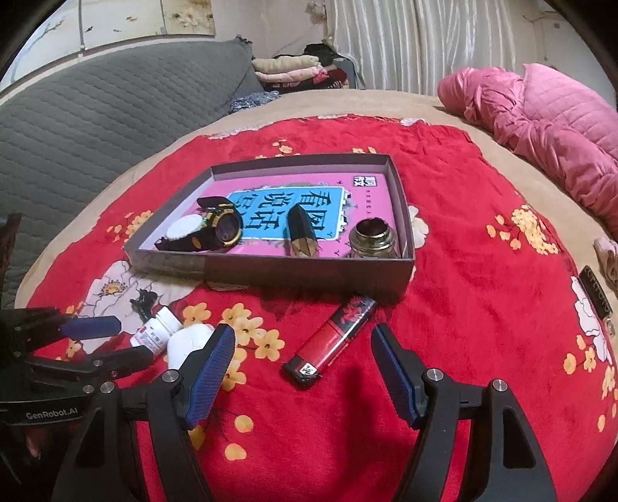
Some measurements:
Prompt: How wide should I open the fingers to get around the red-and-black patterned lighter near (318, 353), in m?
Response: ~0.021 m

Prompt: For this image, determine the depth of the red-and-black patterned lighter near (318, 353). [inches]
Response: ~5.7 in

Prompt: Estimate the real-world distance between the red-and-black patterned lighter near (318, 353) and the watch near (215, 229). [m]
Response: ~0.144 m

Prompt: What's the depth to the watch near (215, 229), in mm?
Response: ~210 mm

